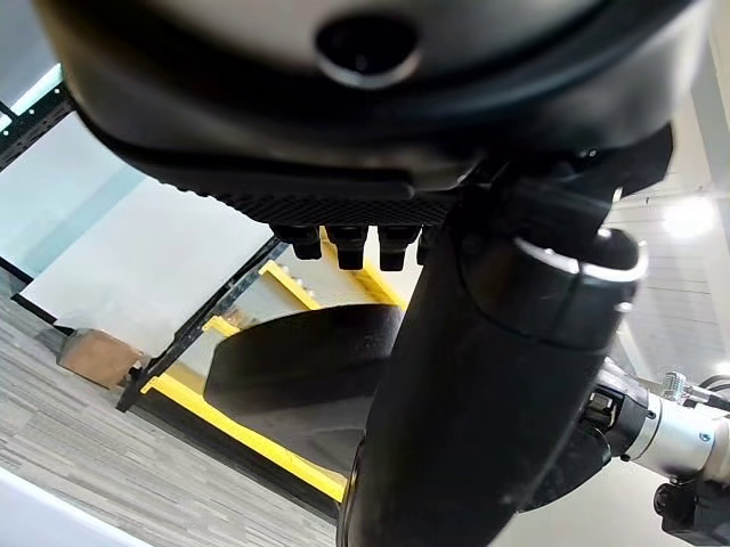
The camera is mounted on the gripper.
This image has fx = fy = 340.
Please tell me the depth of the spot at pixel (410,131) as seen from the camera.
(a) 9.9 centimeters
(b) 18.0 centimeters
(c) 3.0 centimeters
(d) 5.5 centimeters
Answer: d
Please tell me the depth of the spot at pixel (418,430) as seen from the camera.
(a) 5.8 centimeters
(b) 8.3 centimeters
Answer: b
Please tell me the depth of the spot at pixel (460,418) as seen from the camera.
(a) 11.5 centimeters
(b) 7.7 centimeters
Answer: b
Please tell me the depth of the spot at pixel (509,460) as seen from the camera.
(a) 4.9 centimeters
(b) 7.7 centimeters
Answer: b
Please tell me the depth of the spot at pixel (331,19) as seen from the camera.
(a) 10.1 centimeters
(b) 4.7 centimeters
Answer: b
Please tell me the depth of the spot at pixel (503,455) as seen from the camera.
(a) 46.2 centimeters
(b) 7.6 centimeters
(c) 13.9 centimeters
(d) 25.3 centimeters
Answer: b
